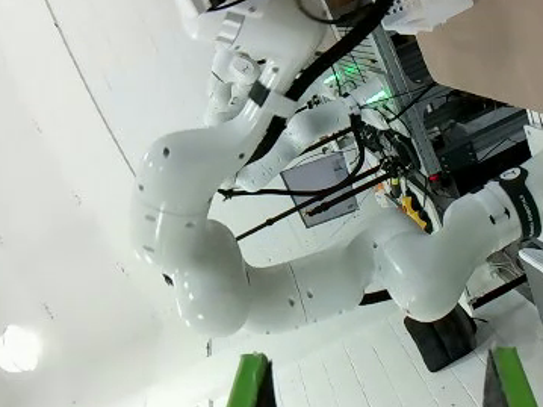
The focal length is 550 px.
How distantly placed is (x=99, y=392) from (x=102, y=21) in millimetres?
3014

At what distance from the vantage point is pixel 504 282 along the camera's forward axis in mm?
2713

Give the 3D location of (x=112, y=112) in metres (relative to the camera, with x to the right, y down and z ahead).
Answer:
(-1.273, -0.718, 4.215)

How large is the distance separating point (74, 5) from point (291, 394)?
10.657 ft

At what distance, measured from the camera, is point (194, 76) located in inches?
166.72

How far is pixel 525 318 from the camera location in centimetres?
289.3

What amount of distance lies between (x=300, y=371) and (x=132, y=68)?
258.1cm

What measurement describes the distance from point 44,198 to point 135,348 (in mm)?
1540

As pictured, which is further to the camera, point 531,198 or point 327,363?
point 327,363

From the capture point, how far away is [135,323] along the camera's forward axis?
15.789ft

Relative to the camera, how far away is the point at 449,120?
89.53 inches

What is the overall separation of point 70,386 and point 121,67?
2.82 meters

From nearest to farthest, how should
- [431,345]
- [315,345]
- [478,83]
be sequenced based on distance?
1. [478,83]
2. [431,345]
3. [315,345]

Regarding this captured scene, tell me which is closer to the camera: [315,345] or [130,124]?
[315,345]

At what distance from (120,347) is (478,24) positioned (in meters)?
4.76

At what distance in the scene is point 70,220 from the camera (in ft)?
14.53

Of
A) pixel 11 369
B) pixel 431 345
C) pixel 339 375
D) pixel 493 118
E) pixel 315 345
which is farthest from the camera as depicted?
pixel 11 369

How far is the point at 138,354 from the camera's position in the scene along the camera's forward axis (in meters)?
4.64

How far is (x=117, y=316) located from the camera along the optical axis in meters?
4.77

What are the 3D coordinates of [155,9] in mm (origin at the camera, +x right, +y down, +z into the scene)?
(-930, -1484, 4013)

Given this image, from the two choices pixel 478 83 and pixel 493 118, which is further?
pixel 493 118

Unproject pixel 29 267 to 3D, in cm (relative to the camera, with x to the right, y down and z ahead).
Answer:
(-214.5, 52.7, 449.9)

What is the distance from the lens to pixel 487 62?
71.4 centimetres
